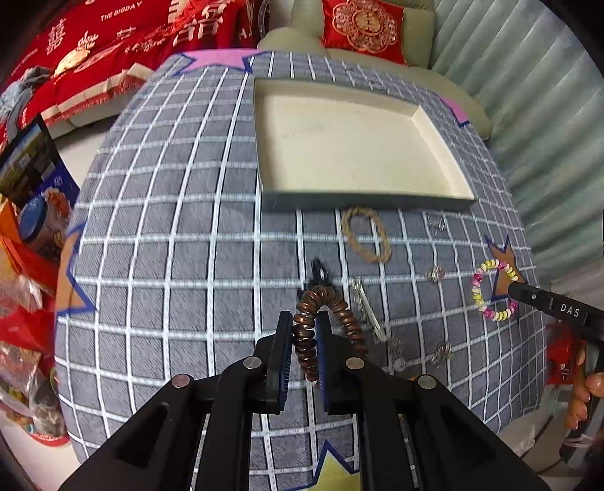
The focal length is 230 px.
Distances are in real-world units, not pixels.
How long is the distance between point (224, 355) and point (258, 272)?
7.7 cm

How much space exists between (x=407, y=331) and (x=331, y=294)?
126 millimetres

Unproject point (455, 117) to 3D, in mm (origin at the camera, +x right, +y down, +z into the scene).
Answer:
(385, -360, 420)

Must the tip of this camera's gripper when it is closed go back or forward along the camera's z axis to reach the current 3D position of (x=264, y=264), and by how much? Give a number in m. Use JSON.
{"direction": "forward", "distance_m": 0.071}

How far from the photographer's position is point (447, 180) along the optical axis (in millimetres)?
278

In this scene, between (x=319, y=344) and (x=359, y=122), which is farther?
(x=359, y=122)

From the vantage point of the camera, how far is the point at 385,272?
0.223 metres

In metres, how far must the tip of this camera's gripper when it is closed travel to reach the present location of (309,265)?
0.084

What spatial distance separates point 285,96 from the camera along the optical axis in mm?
272

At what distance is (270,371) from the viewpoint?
7.2cm

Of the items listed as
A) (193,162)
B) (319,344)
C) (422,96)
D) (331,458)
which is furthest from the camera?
(422,96)

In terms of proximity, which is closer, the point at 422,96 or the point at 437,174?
the point at 437,174

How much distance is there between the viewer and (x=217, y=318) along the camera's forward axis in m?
0.179

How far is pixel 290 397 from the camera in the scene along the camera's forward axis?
16.9 cm

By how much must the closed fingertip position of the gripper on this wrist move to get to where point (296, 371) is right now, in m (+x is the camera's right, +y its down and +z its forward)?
(-0.007, 0.059, 0.047)

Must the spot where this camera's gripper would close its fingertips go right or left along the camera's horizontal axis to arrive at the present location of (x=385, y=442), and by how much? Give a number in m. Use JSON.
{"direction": "right", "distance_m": 0.020}

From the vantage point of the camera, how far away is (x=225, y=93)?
0.271 m

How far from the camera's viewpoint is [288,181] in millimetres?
231

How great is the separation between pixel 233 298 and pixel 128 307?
0.102 metres

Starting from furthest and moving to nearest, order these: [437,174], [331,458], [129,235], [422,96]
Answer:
1. [422,96]
2. [437,174]
3. [129,235]
4. [331,458]

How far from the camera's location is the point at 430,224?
10.21 inches

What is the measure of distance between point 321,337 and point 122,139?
341 mm

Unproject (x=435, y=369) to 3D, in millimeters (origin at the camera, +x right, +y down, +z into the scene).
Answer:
(139, 118, 200)

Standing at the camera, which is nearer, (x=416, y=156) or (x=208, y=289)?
(x=208, y=289)

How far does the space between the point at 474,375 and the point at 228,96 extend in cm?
50.7

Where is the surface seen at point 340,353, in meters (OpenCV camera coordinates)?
(0.014, 0.037, 0.085)

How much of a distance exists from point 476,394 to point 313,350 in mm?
263
